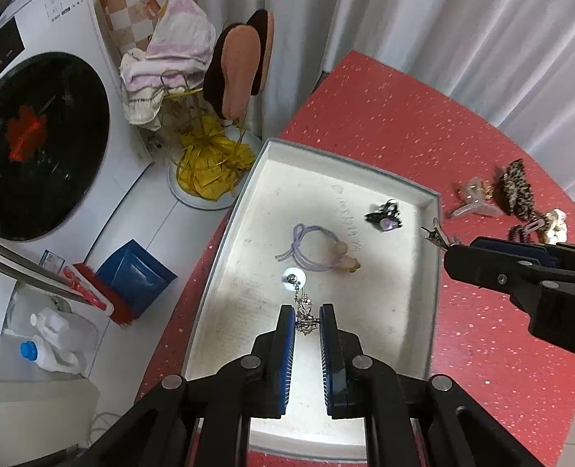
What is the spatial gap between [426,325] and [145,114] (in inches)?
24.58

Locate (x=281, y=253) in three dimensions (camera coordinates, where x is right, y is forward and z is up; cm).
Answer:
(-0.6, 25.1, -1.9)

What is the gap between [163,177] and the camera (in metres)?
0.927

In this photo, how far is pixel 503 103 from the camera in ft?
1.282

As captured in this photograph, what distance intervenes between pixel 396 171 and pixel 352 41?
17.36 inches

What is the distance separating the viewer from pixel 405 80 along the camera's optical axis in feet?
1.397

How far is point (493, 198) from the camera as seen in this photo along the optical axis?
1.049 feet

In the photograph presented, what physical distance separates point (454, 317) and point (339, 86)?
388 mm

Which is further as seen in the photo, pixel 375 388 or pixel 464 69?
pixel 464 69

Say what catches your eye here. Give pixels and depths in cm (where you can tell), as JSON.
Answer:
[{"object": "purple hair tie", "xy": [305, 245]}, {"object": "silver dangle earring", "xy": [301, 299]}, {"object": "red table", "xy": [493, 336], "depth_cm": 23.0}, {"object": "white tray", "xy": [381, 308], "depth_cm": 23.6}]

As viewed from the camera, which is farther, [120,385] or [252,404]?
[120,385]

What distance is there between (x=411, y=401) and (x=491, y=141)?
559 millimetres

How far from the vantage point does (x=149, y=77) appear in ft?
1.360

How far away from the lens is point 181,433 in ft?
0.171

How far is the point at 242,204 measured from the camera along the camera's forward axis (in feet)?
0.810

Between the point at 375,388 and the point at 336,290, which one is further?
the point at 336,290

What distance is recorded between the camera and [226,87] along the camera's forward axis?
0.472m

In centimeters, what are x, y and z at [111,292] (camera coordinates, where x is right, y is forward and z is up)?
(-52.4, 61.7, -16.4)
